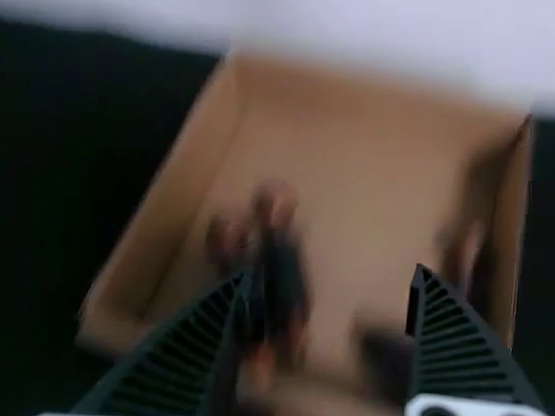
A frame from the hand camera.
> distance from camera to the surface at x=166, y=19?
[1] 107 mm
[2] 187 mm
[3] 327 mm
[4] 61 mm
3
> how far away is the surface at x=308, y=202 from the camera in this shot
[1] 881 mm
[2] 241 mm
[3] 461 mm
2
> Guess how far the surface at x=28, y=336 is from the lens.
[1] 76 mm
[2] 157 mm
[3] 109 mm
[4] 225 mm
4
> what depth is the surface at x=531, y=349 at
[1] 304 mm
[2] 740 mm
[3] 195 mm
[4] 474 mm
3
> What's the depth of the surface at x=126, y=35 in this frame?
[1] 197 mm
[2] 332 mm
2
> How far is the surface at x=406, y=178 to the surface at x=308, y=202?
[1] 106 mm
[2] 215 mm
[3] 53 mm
3
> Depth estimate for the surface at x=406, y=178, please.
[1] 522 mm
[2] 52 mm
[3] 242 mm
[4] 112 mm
3
